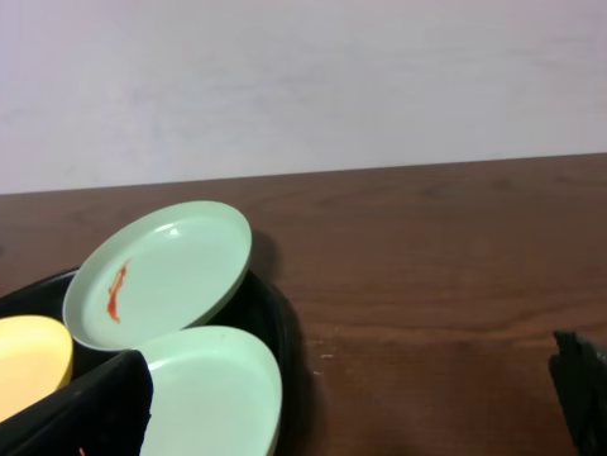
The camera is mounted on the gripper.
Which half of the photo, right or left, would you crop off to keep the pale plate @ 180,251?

Right

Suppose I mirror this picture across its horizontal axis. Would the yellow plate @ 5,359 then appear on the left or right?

Left

